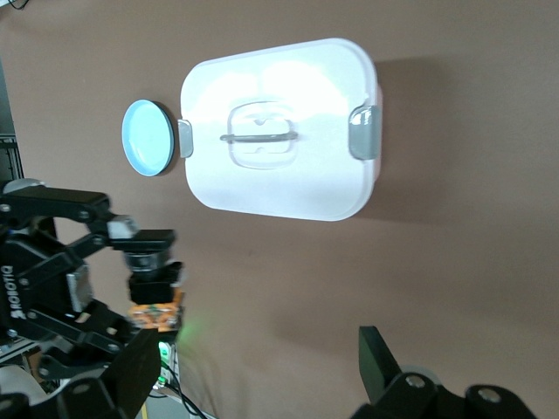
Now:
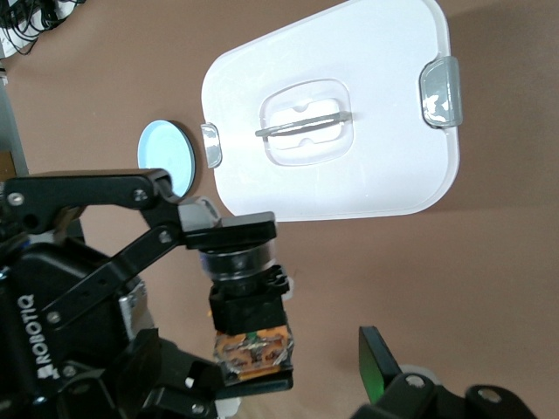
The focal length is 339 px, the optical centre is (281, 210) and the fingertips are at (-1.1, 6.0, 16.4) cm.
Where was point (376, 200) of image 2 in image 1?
[307, 206]
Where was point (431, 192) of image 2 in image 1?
[347, 207]
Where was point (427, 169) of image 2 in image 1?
[347, 189]
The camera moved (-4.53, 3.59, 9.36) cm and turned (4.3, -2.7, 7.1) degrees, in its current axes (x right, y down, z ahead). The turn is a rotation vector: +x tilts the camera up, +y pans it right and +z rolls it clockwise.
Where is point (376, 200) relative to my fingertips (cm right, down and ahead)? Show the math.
Match in image 1: (307, 206)
Lens distortion: small
Without the rotation = (307, 206) rotated by (-4.3, 2.7, -7.1) degrees = (324, 227)
Shift in x = 324 − 376 = -52 px
Pixels from centre = 324 − 281 = 43 px
Depth = (focal length × move right − pixels from centre × move ahead) / shift = (339 × (-4.53) − 43 × 9.36) / (-52) = (-1535.67 − 402.48) / (-52) = -1938.15 / (-52) = 37.3 cm
Right of the camera = (x − centre x) × depth / focal length = (376 − 281) × 37.3 / 339 = 10.5 cm
Down from the camera = (y − centre y) × depth / focal length = (200 − 210) × 37.3 / 339 = -1.1 cm
From the fingertips = (right, down, depth) − fingertips = (10.5, -1.1, 37.3) − (-1.1, 6.0, 16.4) = (11.6, -7.1, 20.9) cm
If I closed now, would that point be between the fingertips? no
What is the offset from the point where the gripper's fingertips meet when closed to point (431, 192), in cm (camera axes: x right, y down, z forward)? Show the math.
Match in image 1: (347, 207)
Lens distortion: small
Without the rotation = (347, 207) rotated by (-4.3, 2.7, -7.1) degrees = (365, 223)
Shift in x = 365 − 431 = -66 px
Pixels from centre = 365 − 281 = 84 px
Depth = (focal length × move right − pixels from centre × move ahead) / shift = (339 × (-4.53) − 84 × 9.36) / (-66) = (-1535.67 − 786.24) / (-66) = -2321.91 / (-66) = 35.2 cm
Right of the camera = (x − centre x) × depth / focal length = (431 − 281) × 35.2 / 339 = 15.6 cm
Down from the camera = (y − centre y) × depth / focal length = (192 − 210) × 35.2 / 339 = -1.9 cm
From the fingertips = (right, down, depth) − fingertips = (15.6, -1.9, 35.2) − (-1.1, 6.0, 16.4) = (16.7, -7.9, 18.8) cm
If I closed now, would that point be between the fingertips? no
